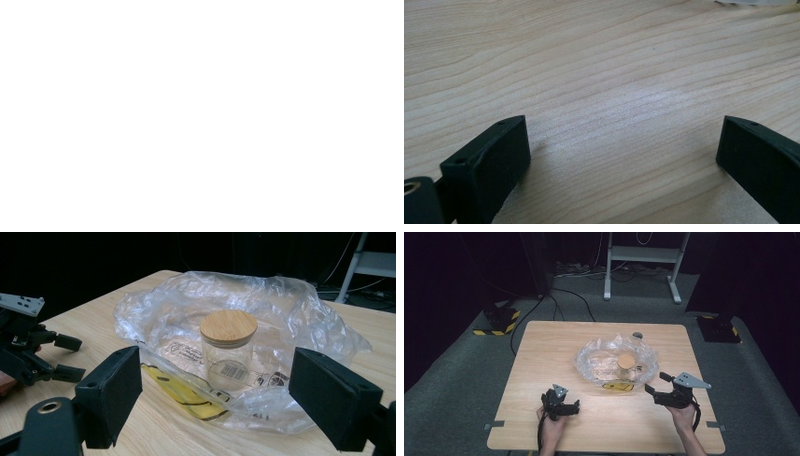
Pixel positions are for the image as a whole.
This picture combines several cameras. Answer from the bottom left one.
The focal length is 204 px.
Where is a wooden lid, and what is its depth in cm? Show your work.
Location: (228, 327)
Endpoints: (200, 328), (256, 328)
Apparent size = 256 − 200 = 56 px
Actual size ≈ 6.4 cm
Depth = focal length × actual size / apparent size = 204 × 6.4 / 56 = 23.3 cm
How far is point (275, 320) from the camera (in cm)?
29.4
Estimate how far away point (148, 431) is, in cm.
24.0
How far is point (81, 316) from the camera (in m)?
0.500
